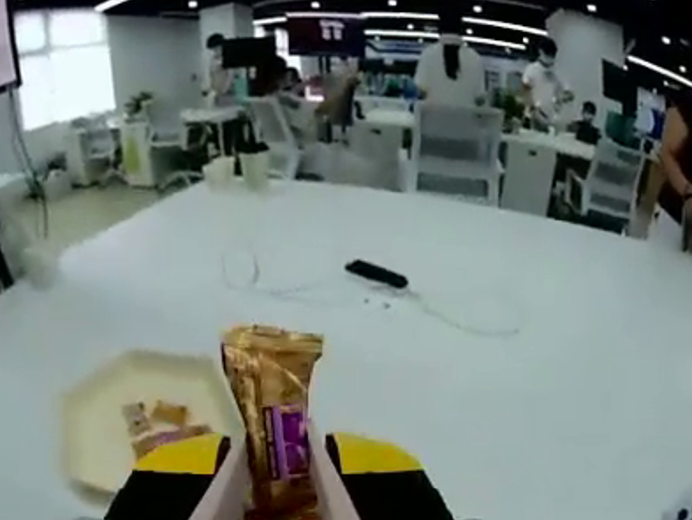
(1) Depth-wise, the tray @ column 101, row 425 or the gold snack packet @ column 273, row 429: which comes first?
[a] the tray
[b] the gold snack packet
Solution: b
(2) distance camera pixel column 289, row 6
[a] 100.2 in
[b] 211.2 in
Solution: b
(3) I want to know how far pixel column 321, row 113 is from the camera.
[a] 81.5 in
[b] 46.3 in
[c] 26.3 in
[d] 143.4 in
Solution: a
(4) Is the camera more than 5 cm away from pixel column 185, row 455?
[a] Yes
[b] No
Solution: a
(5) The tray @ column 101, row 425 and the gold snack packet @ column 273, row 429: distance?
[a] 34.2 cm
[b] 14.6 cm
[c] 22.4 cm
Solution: a
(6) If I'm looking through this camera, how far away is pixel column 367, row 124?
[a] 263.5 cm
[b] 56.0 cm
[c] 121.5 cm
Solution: a
